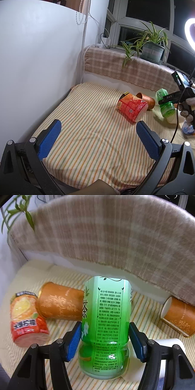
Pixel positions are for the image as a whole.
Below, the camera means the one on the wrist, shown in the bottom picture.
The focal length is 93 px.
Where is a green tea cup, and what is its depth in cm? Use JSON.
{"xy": [106, 322], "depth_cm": 8.6}
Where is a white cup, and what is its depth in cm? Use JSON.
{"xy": [172, 341], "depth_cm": 10.7}
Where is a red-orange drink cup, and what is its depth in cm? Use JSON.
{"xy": [27, 317], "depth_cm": 11.2}
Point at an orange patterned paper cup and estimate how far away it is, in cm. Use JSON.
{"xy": [59, 305], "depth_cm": 13.5}
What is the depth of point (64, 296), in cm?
14.0
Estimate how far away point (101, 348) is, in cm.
8.1
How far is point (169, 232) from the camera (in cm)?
6.4
